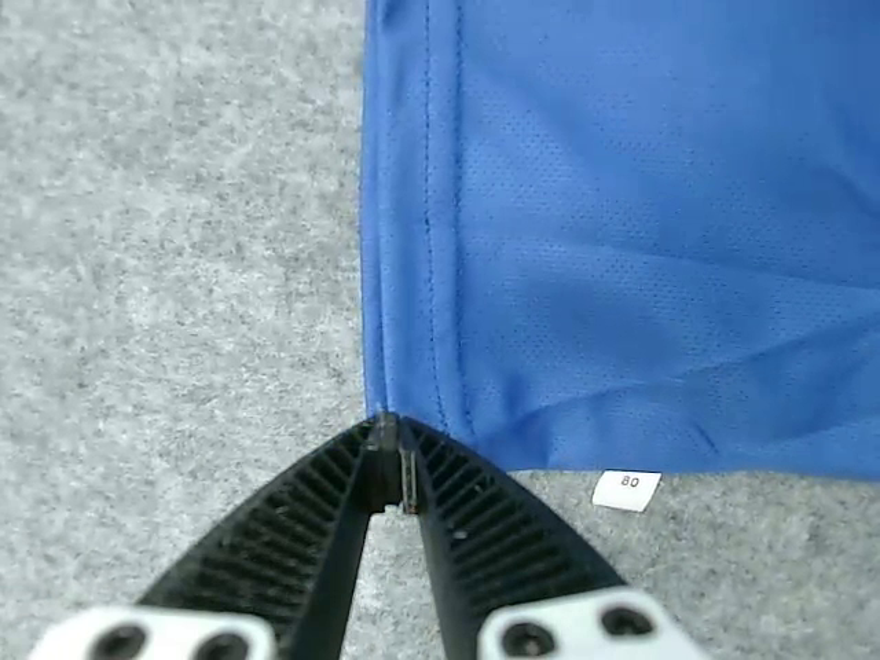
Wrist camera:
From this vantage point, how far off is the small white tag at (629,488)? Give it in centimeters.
16.5 cm
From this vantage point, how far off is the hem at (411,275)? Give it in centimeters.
14.3 cm
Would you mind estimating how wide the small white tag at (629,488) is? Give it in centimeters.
1.0 cm
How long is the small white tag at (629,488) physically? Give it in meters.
0.015 m
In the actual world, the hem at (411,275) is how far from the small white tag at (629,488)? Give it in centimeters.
8.1 cm
